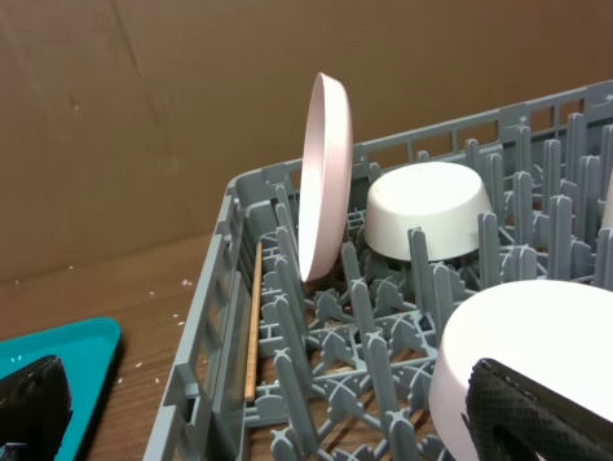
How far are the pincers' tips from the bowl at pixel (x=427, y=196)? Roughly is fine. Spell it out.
thirty centimetres
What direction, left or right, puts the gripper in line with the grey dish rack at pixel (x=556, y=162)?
right
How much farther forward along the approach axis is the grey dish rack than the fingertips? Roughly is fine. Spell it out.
thirty-four centimetres
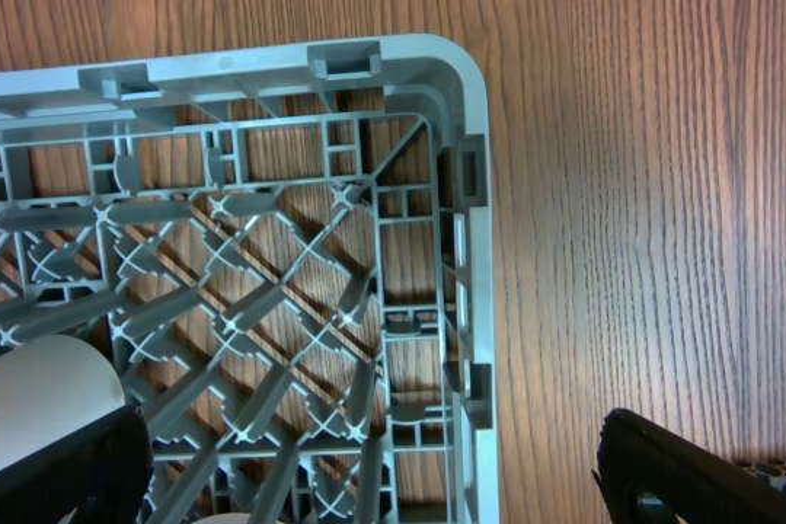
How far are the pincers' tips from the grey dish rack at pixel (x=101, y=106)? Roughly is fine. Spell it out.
twenty-two centimetres
